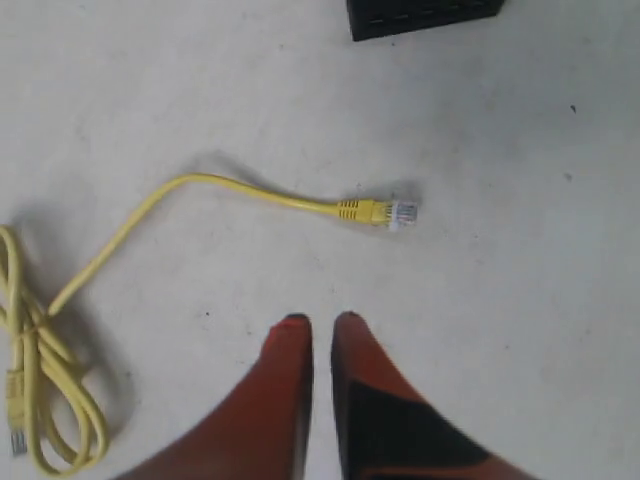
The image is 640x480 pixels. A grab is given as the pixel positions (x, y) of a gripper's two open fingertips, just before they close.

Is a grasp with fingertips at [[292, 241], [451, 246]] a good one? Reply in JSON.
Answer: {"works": false, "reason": "slips"}

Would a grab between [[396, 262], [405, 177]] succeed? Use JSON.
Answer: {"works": true}

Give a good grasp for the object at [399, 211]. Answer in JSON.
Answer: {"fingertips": [[364, 246], [380, 181]]}

